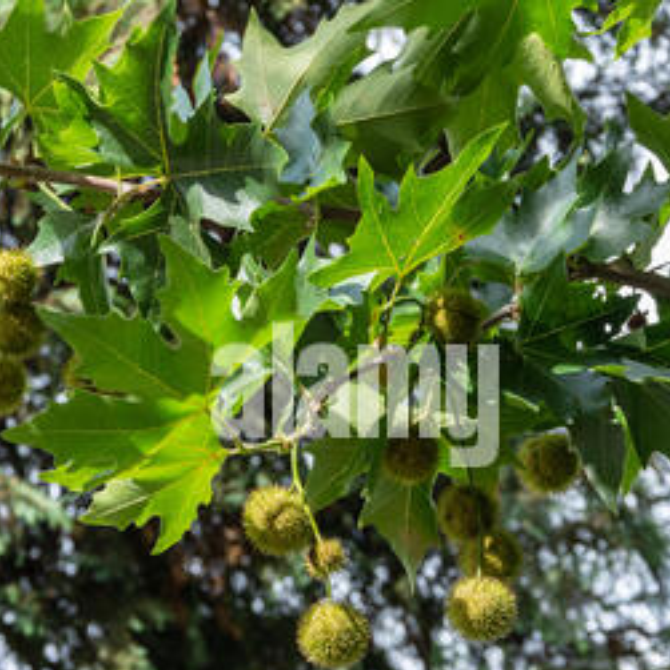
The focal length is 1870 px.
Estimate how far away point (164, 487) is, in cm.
75.2
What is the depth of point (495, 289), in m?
0.769
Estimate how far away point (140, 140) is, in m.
0.757
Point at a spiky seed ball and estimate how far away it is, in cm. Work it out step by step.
Position in the image: (332, 633)
Opposite edges: (297, 631), (369, 639)
Size in pixels = sqrt((369 - 297)^2 + (639 - 631)^2) = 72 px
Physical size: about 3.1 cm
Distance from the camera = focal length * physical size / size in pixels = 1870 * 3.1 / 72 = 80.5 cm
